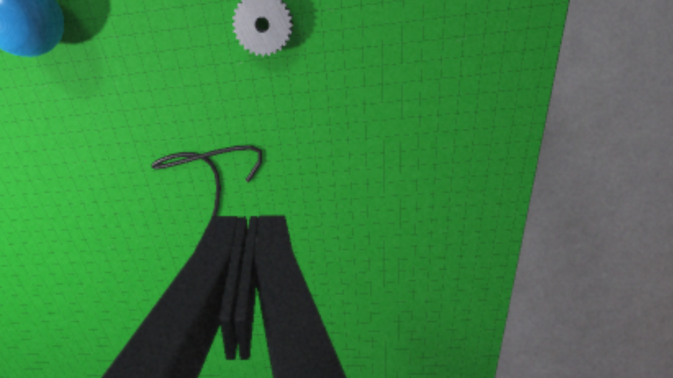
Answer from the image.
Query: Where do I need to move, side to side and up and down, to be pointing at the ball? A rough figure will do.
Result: Left: 0.18 meters and up: 0.03 meters
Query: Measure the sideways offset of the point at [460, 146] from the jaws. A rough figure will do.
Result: Right: 0.16 meters
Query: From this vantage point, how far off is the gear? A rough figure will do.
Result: About 0.30 meters
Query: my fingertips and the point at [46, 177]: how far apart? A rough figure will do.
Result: About 0.37 meters
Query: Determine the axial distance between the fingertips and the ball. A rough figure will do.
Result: About 0.21 meters
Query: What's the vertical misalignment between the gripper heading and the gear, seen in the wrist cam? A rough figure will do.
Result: Up: 0.02 meters
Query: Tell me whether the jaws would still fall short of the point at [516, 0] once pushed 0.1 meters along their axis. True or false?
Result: True
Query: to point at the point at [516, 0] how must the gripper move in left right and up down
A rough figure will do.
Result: Right: 0.18 meters and up: 0.04 meters
